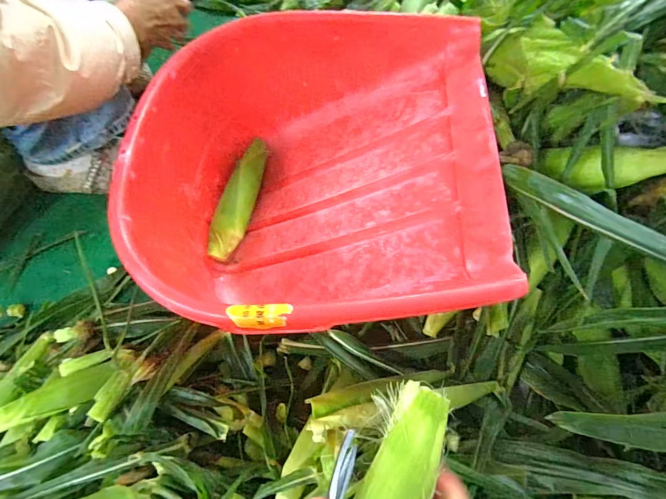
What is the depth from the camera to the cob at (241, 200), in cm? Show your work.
Opposite edges: (259, 139), (216, 261)
Real size across the line of sight: about 22.6 cm
Apparent size = sqrt((259 - 216)^2 + (261 - 139)^2) = 129 px
Focal length: about 360 px
Distance from the camera = focal length * real size / apparent size = 360 * 22.6 / 129 = 63.1 cm
